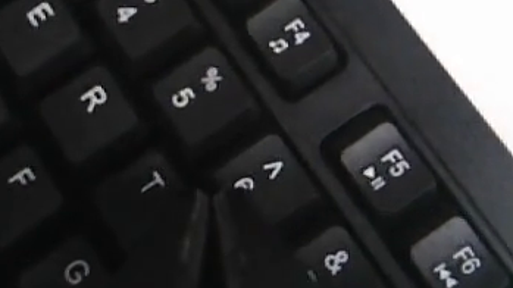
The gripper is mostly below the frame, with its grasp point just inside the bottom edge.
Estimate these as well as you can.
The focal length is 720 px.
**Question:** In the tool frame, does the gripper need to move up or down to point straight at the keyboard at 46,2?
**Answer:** Up

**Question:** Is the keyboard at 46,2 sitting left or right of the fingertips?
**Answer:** Left

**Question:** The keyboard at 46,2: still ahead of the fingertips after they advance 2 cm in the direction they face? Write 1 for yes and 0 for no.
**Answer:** 1

